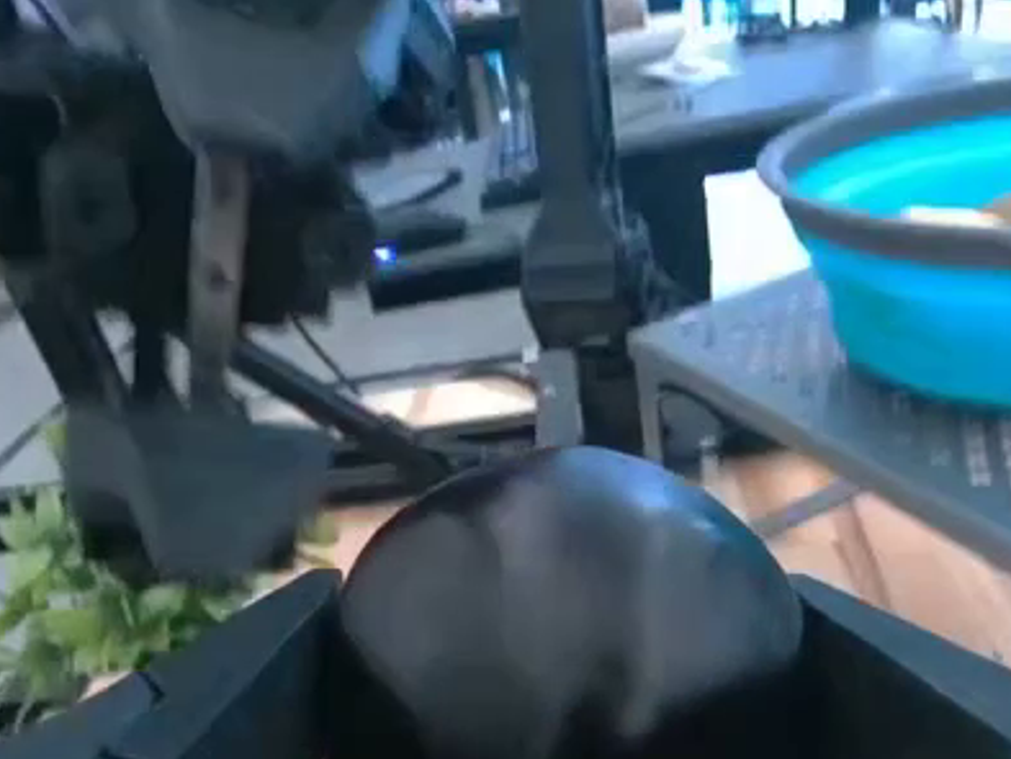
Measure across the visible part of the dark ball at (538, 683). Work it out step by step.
True span: about 5.1 cm
Opposite edges: (327, 683), (801, 683)
Span in pixels = 801 - 327 = 474 px
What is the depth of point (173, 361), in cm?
19.9
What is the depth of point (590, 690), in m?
0.080
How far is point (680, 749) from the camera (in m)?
0.081
